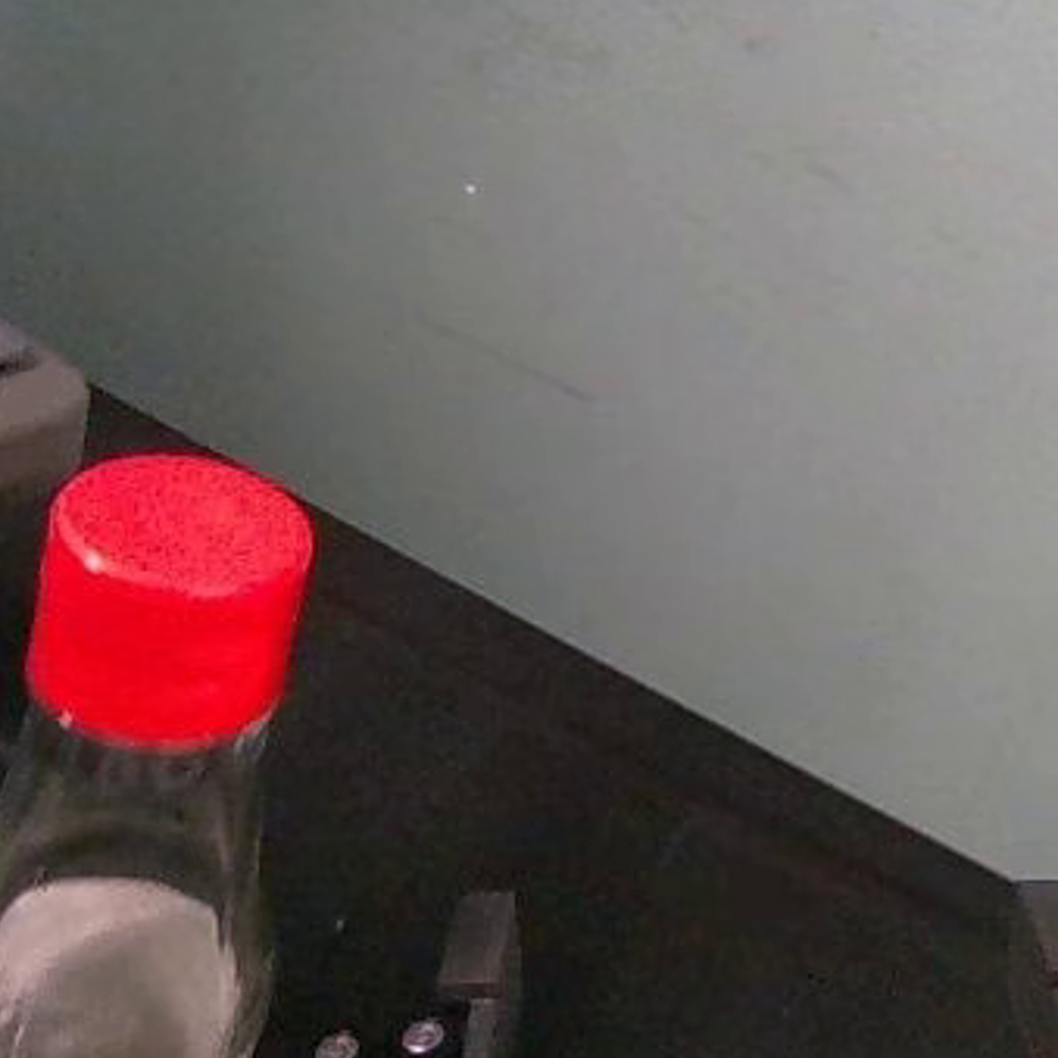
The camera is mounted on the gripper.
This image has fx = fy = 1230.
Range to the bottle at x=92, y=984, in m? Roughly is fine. around 0.15 meters
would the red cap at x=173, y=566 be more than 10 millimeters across yes
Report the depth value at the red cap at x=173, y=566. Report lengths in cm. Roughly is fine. around 13 centimeters
